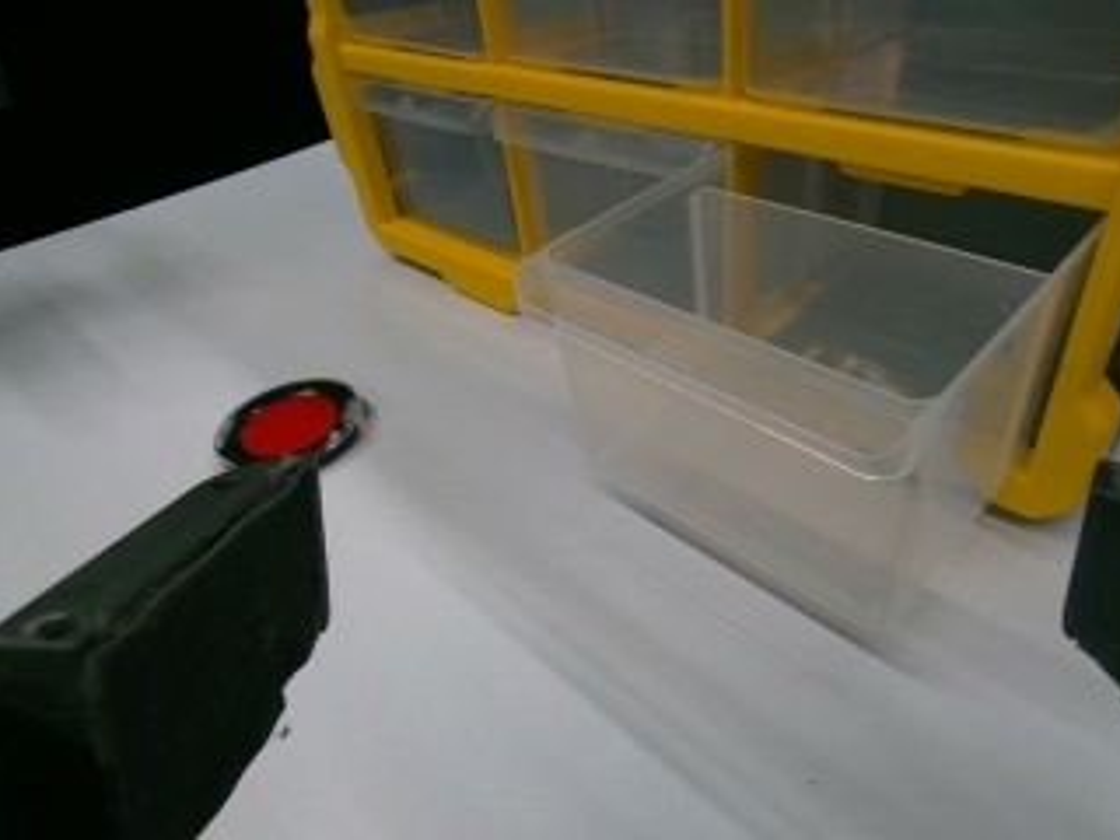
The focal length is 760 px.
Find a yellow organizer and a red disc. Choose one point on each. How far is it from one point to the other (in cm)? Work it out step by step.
Yellow organizer: pixel (764, 75), depth ≈ 24.1 cm
Red disc: pixel (292, 425), depth ≈ 32.4 cm
Gap in the image plane ≈ 21.7 cm
Depth gap = 32.4 - 24.1 = 8.3 cm
Distance = √(gap in the image plane² + depth gap²) = √(21.7² + 8.3²) = 23.2 cm
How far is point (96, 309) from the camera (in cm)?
45.3
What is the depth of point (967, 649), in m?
0.216
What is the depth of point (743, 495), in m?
0.198
